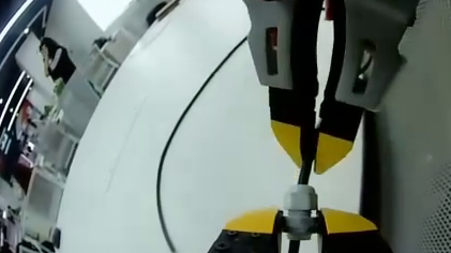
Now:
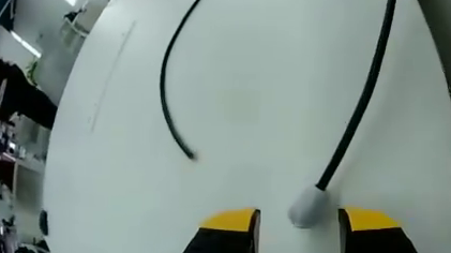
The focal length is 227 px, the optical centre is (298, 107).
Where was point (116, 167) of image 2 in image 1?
[124, 233]
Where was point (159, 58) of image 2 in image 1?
[158, 157]
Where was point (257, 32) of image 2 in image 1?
[223, 168]
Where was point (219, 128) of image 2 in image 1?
[190, 239]
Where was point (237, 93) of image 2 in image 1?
[203, 219]
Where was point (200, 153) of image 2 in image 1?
[178, 252]
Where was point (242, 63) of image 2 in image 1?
[209, 195]
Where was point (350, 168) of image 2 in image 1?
out of view
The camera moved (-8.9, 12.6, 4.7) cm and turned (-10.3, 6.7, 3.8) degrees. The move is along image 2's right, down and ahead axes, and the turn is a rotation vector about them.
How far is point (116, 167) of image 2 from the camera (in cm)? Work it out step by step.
In image 1: (124, 233)
Lens distortion: too large to triangulate
Estimated depth ≈ 24.3 cm
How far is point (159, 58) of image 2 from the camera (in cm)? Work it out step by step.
In image 1: (158, 157)
Lens distortion: too large to triangulate
Estimated depth ≈ 30.0 cm
